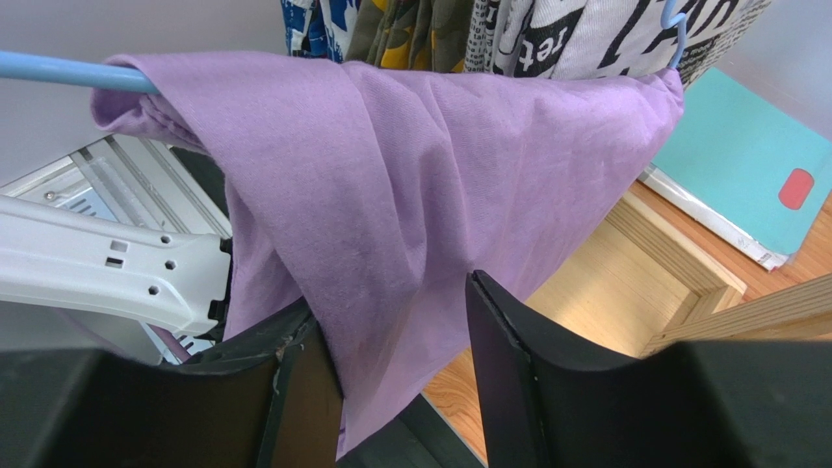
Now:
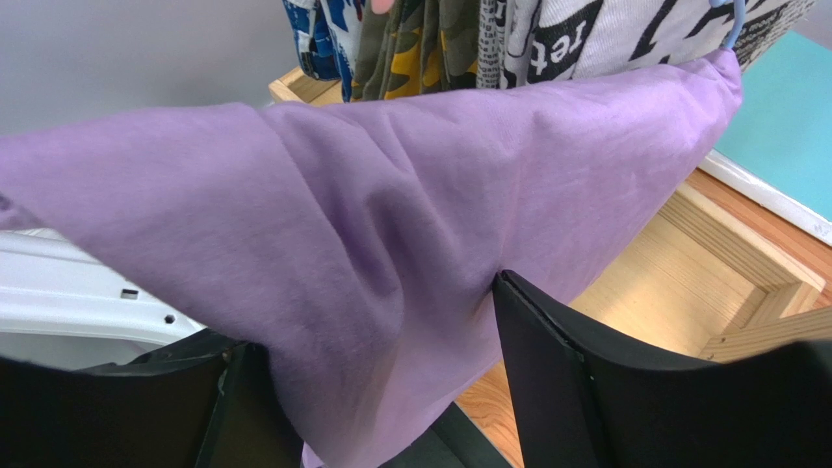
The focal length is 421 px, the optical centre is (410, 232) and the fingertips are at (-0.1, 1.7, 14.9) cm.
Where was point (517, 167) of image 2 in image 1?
[521, 142]
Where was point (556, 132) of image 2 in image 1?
[550, 117]
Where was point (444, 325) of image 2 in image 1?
[448, 289]
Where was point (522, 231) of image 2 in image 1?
[520, 205]
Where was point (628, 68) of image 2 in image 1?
[596, 75]
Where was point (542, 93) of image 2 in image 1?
[540, 84]
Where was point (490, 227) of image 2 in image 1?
[498, 193]
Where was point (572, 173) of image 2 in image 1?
[560, 155]
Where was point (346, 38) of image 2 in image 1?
[343, 37]
